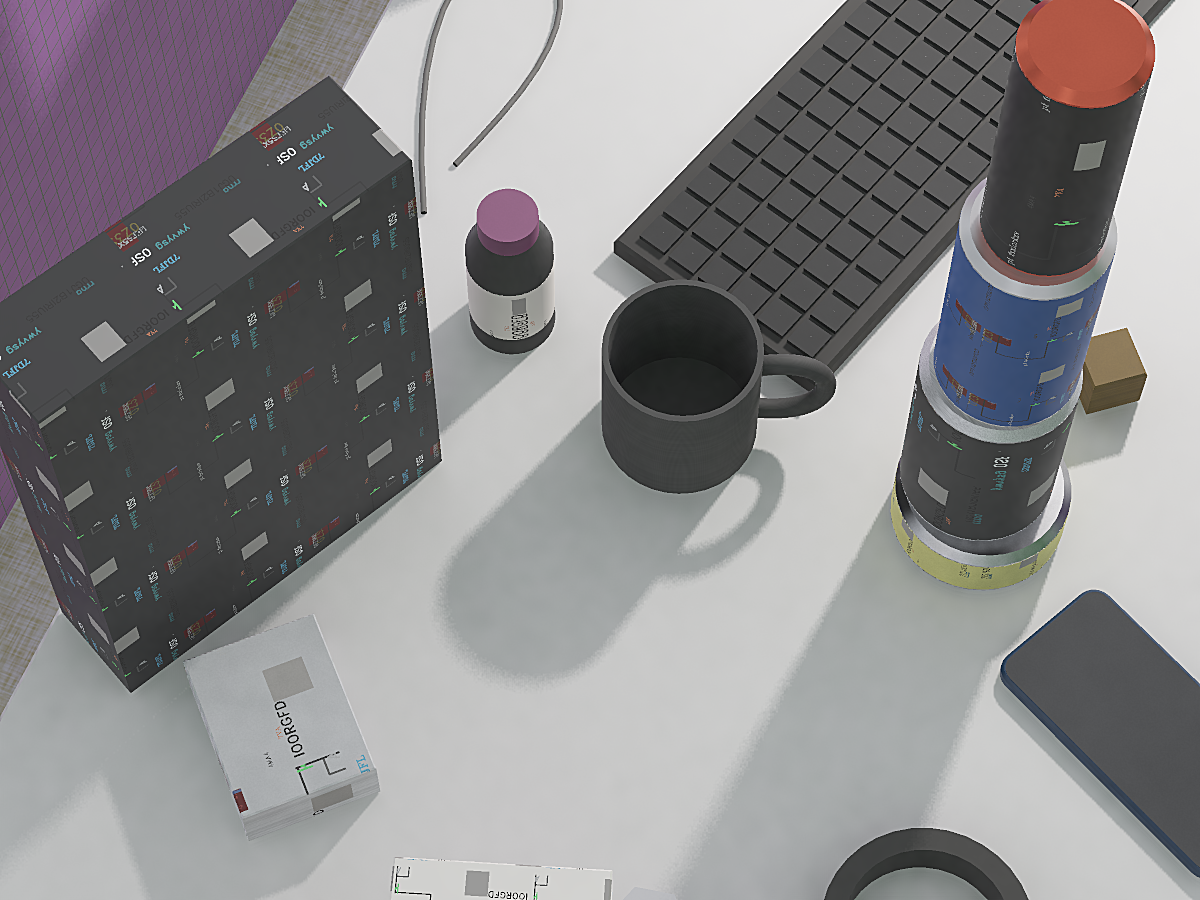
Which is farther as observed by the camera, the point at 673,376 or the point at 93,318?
the point at 673,376

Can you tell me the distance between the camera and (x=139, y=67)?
91.18 inches

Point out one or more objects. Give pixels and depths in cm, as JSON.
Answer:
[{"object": "mug", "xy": [687, 374], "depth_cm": 157.2}, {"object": "bottle", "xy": [510, 274], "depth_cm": 151.7}]

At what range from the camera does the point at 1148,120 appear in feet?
5.399

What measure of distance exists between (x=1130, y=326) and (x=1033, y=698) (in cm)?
21.7

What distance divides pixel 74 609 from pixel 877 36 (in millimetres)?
520

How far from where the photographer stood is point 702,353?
156.8 cm

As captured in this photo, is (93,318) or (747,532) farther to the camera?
(747,532)

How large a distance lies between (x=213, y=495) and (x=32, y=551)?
1001mm

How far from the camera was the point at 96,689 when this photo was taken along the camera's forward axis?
1.498 meters

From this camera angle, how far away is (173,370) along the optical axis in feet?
4.251

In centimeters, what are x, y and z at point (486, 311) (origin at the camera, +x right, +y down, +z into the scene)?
(-5.6, -6.8, 155.0)

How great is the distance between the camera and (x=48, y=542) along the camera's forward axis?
141.6 centimetres

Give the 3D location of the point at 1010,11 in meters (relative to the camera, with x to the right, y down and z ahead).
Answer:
(0.217, -0.232, 1.657)

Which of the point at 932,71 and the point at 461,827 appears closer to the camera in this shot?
the point at 461,827

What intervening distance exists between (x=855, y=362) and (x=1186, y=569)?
0.638 feet

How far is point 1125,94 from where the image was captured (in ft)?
3.864

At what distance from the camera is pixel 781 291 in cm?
158.2
